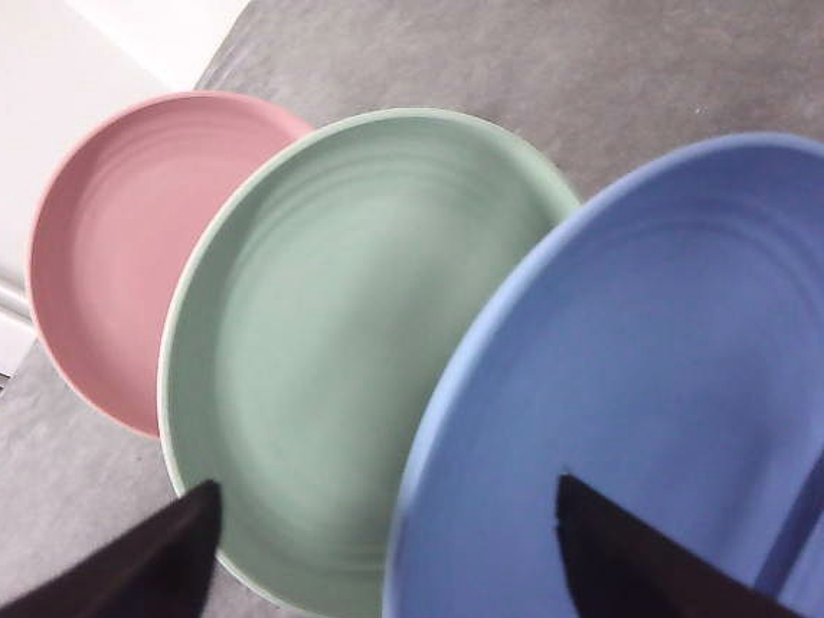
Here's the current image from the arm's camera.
Query: how far ahead of the gripper tips is the blue plate near (651, 359) along its axis
Round it.
Result: About 5 cm.
Query: Exercise: find the lateral displacement from the fingertips to the green plate near (334, 284). Round it.
Result: Left by 2 cm.
Query: fingertips to the pink plate near (130, 202) under 20 cm? Yes or no?
Result: No.
Query: Tell me how far into the scene the green plate near (334, 284) sits, measured from the camera. Round it.
Result: About 24 cm.
Query: hmm, the blue plate near (651, 359)... left of my hand or right?
Result: Right.
